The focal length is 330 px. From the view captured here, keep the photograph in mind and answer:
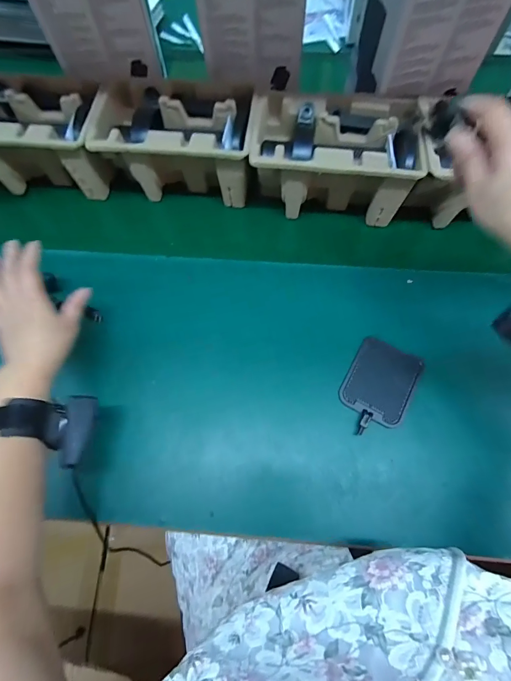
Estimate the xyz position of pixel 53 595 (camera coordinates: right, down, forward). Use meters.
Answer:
(-0.423, 0.534, 0.689)

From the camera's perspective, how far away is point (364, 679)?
0.18m

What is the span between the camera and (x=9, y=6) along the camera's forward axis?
65.5cm

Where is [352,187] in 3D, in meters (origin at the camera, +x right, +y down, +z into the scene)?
(0.141, -0.222, 0.478)

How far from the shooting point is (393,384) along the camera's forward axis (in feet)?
1.34

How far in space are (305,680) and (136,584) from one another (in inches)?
31.28

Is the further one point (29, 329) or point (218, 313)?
point (218, 313)

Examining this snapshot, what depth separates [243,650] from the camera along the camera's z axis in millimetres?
209

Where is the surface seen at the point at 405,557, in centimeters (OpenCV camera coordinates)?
(10.7, 15.5, 23.5)

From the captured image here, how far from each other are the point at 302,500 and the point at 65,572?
66.7cm

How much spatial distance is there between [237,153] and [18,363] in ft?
1.17

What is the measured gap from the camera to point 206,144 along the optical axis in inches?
16.98

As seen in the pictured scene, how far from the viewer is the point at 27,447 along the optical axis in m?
0.29

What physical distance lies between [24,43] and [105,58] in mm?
351

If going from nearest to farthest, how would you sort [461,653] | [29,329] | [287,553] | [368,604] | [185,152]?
[461,653]
[368,604]
[29,329]
[287,553]
[185,152]

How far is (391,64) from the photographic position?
17.12 inches

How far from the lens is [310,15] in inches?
28.46

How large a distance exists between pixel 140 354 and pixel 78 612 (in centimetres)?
68.8

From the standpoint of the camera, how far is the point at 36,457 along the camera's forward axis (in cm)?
30.1

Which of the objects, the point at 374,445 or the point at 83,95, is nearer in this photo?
the point at 374,445

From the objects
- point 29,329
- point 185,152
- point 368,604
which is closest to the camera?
point 368,604

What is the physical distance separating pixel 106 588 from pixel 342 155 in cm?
99.0

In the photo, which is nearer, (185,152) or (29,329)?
(29,329)
